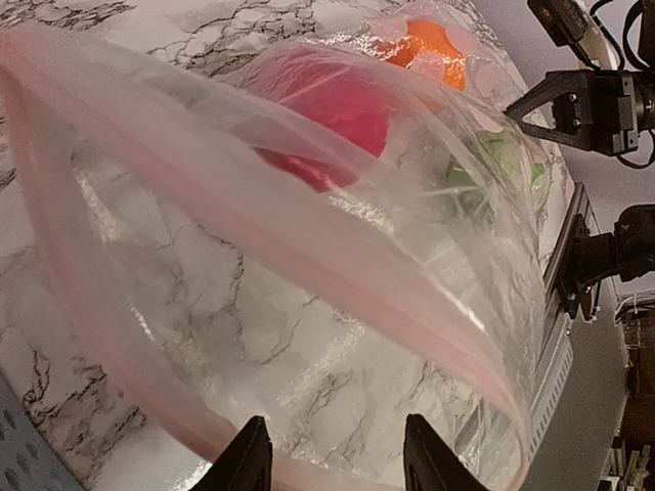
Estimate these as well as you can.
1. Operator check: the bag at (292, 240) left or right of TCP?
Left
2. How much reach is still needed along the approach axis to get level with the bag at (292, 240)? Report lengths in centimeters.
About 10.5 cm
